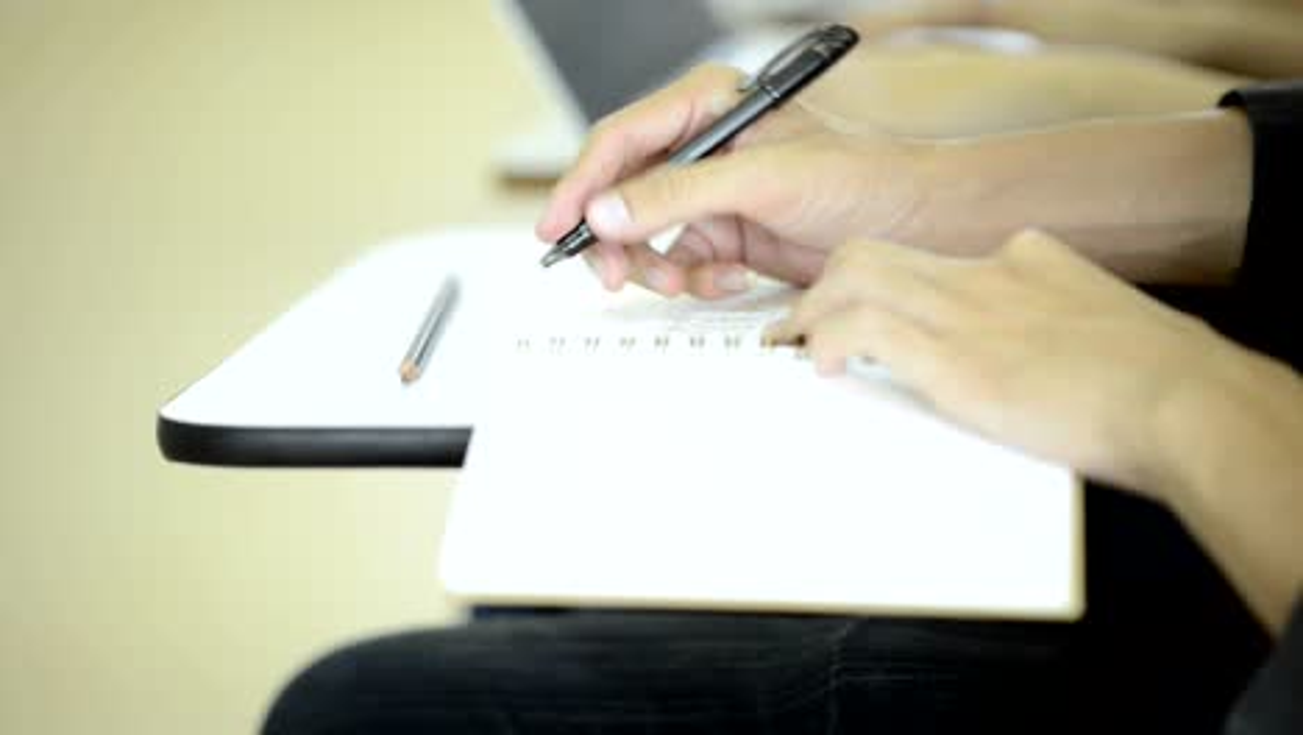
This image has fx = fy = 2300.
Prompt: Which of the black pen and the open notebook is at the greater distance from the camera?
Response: The black pen.

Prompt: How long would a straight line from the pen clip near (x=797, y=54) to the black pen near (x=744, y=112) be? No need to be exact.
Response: Approximately 0.03m.

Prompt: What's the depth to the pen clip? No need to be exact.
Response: Approximately 0.88m.

